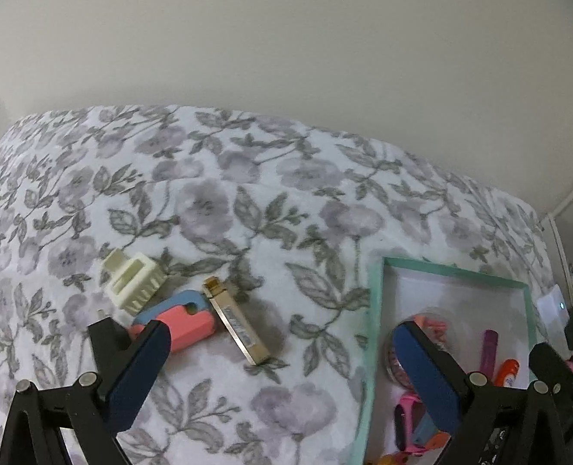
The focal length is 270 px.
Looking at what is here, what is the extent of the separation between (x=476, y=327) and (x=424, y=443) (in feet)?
0.47

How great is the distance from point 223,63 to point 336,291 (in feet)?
1.12

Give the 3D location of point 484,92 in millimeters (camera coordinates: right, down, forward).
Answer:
(282, -204, 260)

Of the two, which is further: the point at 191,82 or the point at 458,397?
the point at 191,82

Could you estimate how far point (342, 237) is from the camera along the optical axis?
264 millimetres

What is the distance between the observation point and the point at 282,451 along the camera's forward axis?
0.509ft

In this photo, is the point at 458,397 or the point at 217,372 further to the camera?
the point at 217,372

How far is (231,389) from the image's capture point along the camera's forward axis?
0.591 ft

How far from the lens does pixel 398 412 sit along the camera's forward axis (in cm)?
16.4

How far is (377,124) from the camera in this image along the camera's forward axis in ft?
1.16

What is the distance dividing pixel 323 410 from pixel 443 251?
0.22m

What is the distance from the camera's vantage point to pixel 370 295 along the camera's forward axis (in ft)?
0.75

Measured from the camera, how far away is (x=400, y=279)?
242 millimetres

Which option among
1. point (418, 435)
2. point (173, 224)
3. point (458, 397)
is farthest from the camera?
point (173, 224)

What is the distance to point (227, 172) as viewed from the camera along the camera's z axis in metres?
0.30

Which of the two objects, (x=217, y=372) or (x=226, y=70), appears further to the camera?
(x=226, y=70)

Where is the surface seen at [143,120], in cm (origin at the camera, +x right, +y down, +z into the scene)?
(-22.4, -18.0, 34.8)

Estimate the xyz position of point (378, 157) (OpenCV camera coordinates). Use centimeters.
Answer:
(12.5, -10.3, 33.9)

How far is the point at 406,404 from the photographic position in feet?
0.54

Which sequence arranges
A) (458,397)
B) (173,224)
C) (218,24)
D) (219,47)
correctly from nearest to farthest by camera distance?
(458,397), (173,224), (218,24), (219,47)

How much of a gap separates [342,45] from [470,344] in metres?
0.38

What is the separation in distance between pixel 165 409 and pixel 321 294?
17.0cm

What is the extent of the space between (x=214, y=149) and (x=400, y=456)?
1.257 ft
